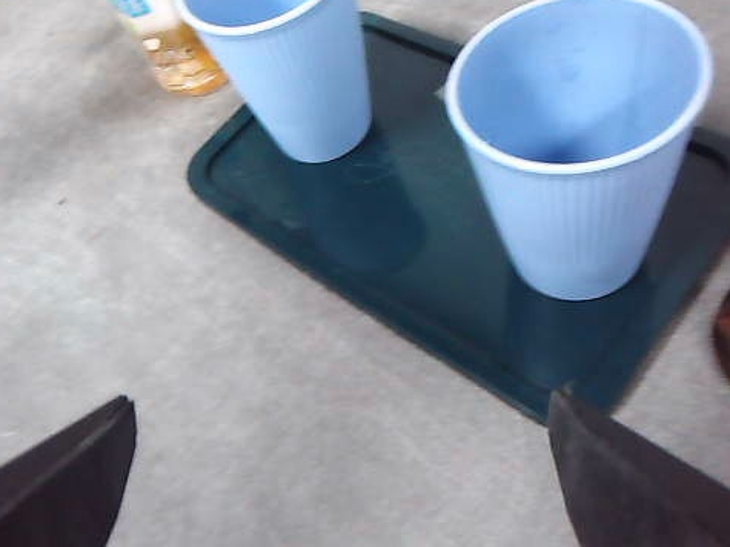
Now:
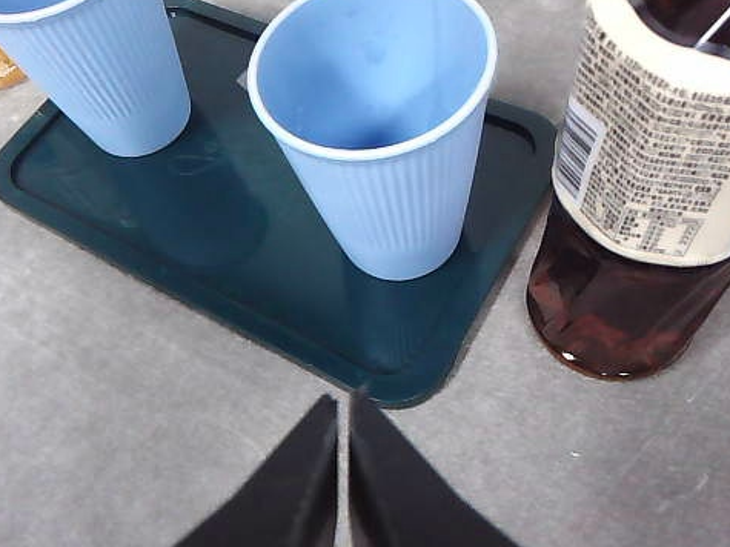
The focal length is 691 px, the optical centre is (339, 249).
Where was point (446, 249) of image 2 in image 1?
[626, 273]
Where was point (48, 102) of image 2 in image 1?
[243, 108]
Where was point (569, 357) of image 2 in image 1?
out of view
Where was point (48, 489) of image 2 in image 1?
[221, 462]
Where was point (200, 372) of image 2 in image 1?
[365, 370]
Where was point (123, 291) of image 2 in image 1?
[298, 287]
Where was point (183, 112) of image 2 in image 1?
[363, 124]
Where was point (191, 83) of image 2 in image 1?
[371, 96]
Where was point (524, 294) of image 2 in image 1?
[710, 326]
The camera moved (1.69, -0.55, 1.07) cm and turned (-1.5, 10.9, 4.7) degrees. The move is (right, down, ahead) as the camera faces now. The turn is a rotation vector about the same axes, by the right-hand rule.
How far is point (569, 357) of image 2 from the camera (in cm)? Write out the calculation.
Same point in image 1: out of view, so can't triangulate
Depth ~ 27.4 cm
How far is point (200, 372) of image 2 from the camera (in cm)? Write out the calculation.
Same point in image 1: (365, 370)
Lens distortion: small
With the camera's turn undone = (365, 370) rotated by (1.5, -10.9, -4.7) degrees = (242, 355)
Disparity in x = 242 - 200 = 42 px
Pixels from centre = 242 - 339 = -97 px
Depth = (focal length * move right - pixels from centre * move ahead) / disparity = (691 * 1.69 - (-97) * 1.07) / 42 = (1167.79 - (-103.79)) / 42 = 1271.58 / 42 = 30.3 cm
